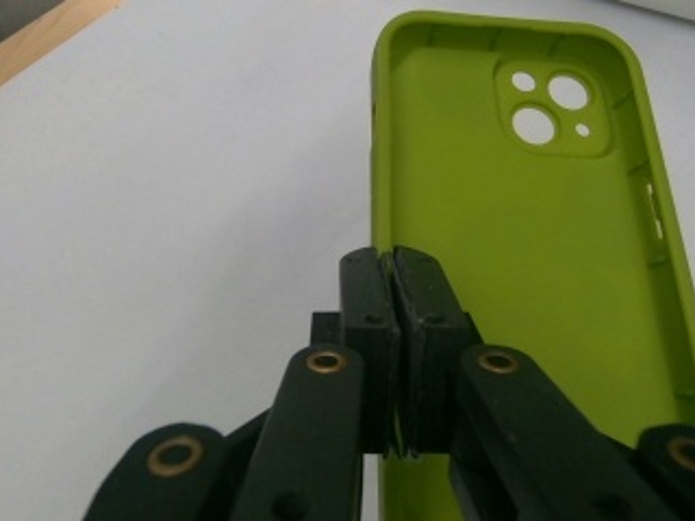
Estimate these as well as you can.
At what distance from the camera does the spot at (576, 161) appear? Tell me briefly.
The depth is 117 millimeters.
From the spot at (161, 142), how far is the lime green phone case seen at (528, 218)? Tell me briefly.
Somewhere around 241 millimeters.
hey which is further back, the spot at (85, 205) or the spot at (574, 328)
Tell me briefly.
The spot at (85, 205) lies farther out.
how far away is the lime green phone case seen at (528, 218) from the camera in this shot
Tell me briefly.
Close to 109 millimeters.
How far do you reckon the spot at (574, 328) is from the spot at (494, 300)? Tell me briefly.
My estimate is 18 millimeters.
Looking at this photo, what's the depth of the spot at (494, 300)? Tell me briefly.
About 101 millimeters from the camera.
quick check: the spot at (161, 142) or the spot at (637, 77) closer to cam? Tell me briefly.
It looks like the spot at (637, 77) is nearer.
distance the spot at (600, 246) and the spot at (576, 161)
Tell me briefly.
~24 millimeters
